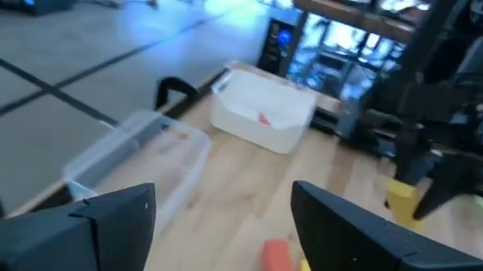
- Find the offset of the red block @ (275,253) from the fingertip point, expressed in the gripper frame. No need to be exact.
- Roughly 10 centimeters to the right, 23 centimeters down and 25 centimeters forward.
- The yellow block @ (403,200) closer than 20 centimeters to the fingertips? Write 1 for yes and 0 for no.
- 0
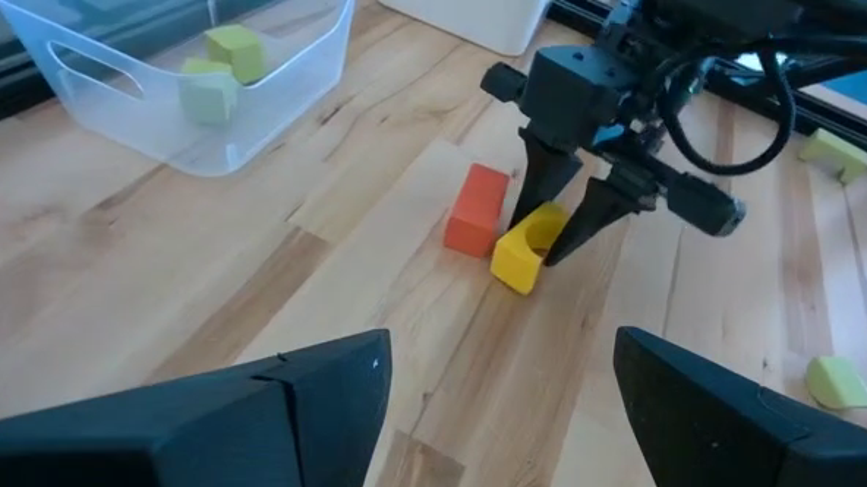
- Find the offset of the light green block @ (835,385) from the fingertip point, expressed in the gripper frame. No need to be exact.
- Roughly 24 centimeters to the right, 13 centimeters down and 17 centimeters forward.
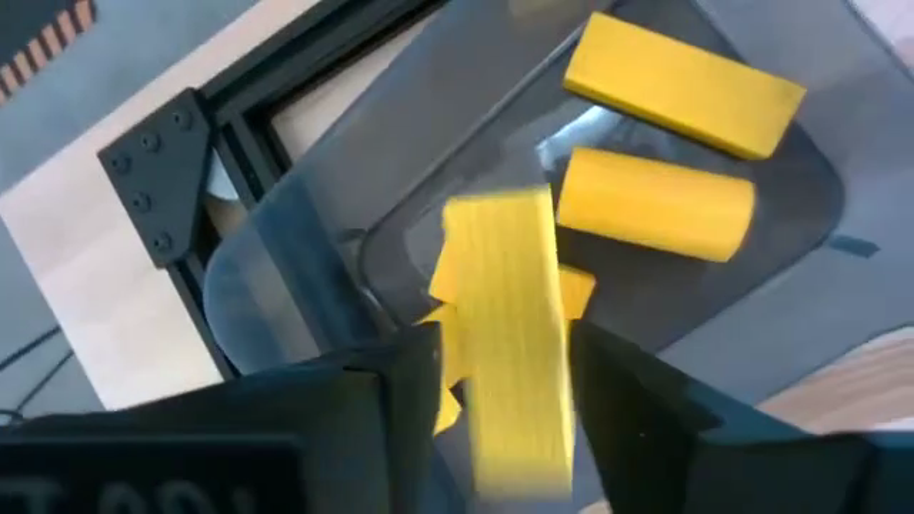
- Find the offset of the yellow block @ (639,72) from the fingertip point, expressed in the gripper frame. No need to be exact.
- Roughly 5 centimeters to the right, 6 centimeters up and 8 centimeters forward.
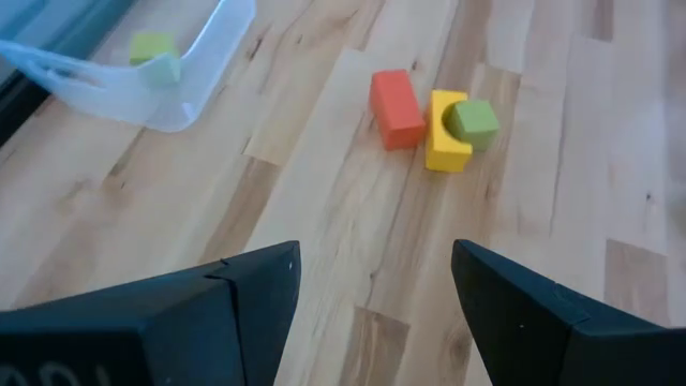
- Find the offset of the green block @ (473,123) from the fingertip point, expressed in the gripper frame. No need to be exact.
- Roughly 9 centimeters to the right, 2 centimeters up and 18 centimeters forward.
